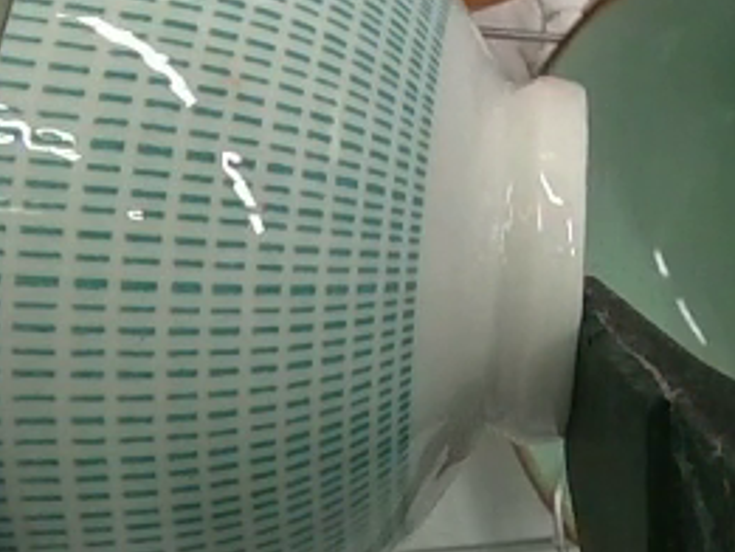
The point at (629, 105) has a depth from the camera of 233 millimeters.
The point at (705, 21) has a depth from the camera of 213 millimeters.
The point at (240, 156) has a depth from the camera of 105 millimeters.
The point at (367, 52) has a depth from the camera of 113 millimeters.
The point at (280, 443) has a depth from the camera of 111 millimeters.
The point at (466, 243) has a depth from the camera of 120 millimeters.
